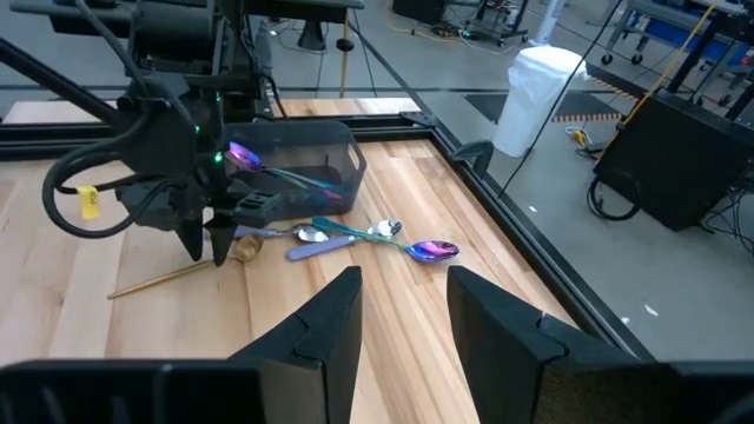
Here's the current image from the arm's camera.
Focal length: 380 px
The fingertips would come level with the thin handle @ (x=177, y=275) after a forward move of 12 inches.
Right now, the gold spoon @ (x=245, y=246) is 16 inches from the gripper tips.
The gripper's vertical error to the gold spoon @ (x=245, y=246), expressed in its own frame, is 6 inches down.
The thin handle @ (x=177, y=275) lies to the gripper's left.
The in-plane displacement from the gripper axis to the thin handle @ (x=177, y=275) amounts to 10 inches left and 7 inches down.
